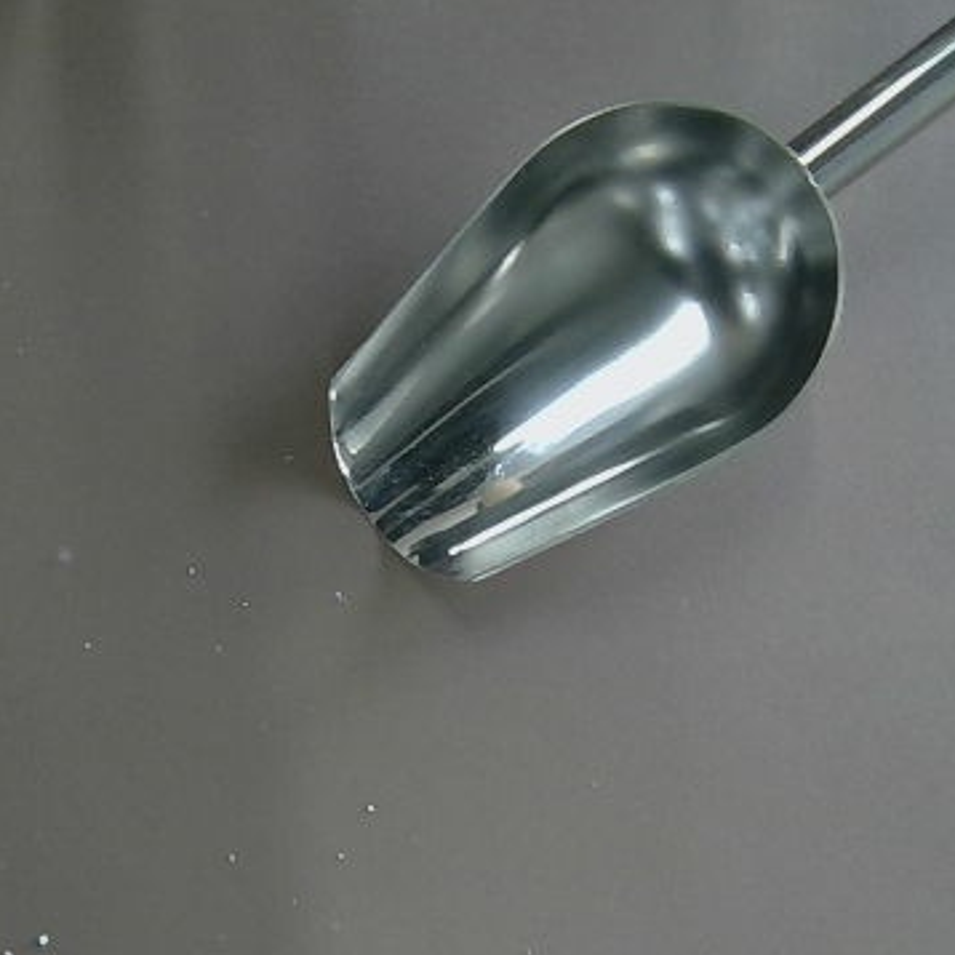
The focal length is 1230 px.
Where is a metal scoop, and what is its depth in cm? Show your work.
Pixel: (604, 334)
Opposite edges: (600, 113), (828, 342)
Apparent span = sqrt((828 - 600)**2 + (342 - 113)**2) = 323 px
True span ~ 8.5 cm
Depth = focal length * true span / apparent span = 1230 * 8.5 / 323 = 32.4 cm
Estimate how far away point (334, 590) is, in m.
0.360
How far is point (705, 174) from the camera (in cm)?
32.8
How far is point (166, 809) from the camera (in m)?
0.358
